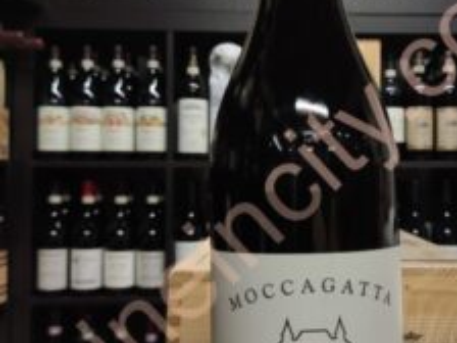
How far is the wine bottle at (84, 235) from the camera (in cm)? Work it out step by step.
Edges: (86, 180), (86, 291)
Physical span ≈ 29.0 cm
Span in the image = 291 - 180 = 111 px
Focal length ≈ 610 px
Distance from the camera = focal length · physical span / span in the image = 610 · 29.0 / 111 = 159.4 cm
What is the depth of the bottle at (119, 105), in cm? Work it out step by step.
Edges: (119, 45), (119, 153)
Physical span ≈ 28.2 cm
Span in the image = 153 - 45 = 108 px
Distance from the camera = focal length · physical span / span in the image = 610 · 28.2 / 108 = 159.3 cm
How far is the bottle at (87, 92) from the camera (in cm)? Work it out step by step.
Edges: (86, 46), (85, 152)
Physical span ≈ 27.9 cm
Span in the image = √((86 - 85)² + (152 - 46)²) = 106 px
Distance from the camera = focal length · physical span / span in the image = 610 · 27.9 / 106 = 160.6 cm
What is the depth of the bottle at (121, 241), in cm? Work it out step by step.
Edges: (119, 192), (119, 291)
Physical span ≈ 26.1 cm
Span in the image = 291 - 192 = 99 px
Distance from the camera = focal length · physical span / span in the image = 610 · 26.1 / 99 = 160.8 cm
